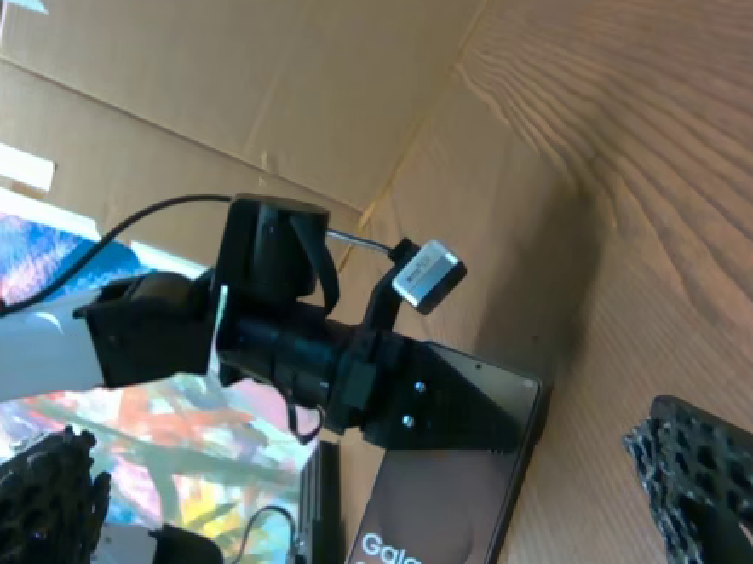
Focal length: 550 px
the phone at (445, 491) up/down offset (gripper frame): 0.199 m down.
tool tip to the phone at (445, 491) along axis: 0.177 m.
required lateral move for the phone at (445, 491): Right.
